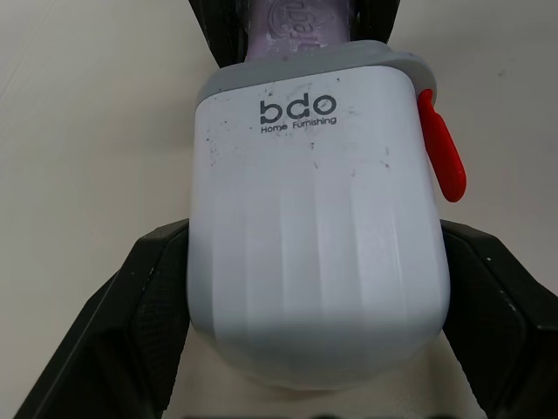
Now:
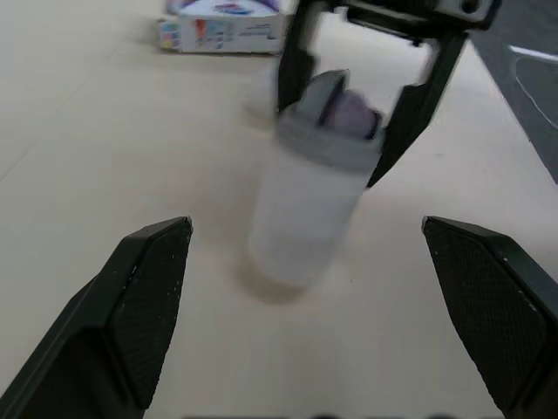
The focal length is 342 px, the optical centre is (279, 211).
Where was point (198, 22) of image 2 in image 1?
out of view
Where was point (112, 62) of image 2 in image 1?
out of view
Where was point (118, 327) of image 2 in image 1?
on the gripper
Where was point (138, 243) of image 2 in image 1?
on the gripper
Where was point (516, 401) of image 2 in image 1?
on the gripper
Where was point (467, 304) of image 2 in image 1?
on the gripper
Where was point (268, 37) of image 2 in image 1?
out of view
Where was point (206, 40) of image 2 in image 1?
out of view
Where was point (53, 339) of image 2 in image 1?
on the gripper
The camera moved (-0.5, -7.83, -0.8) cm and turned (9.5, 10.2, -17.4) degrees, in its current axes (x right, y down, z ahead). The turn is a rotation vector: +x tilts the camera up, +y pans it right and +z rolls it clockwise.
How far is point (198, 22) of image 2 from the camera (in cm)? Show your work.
Same point in image 1: out of view, so can't triangulate
Estimated depth ≈ 28.2 cm
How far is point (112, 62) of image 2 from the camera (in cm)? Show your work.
Same point in image 1: out of view, so can't triangulate
Estimated depth ≈ 28.4 cm
